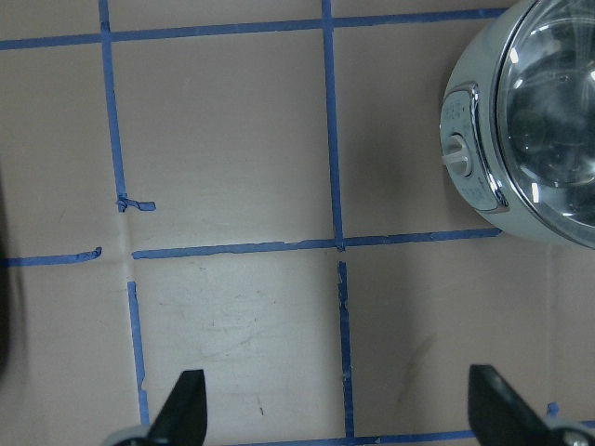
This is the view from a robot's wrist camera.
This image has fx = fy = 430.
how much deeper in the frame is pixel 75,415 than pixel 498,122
162 mm more distance.
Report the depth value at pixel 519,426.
Estimated at 111 mm.
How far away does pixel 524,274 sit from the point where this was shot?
Roughly 490 mm.
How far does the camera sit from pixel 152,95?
Looks like 469 mm.
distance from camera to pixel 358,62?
Looks like 466 mm.
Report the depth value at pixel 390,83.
It's roughly 468 mm from the lens.
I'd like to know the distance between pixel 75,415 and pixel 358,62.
That's roughly 520 mm.
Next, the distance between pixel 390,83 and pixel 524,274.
Close to 264 mm.
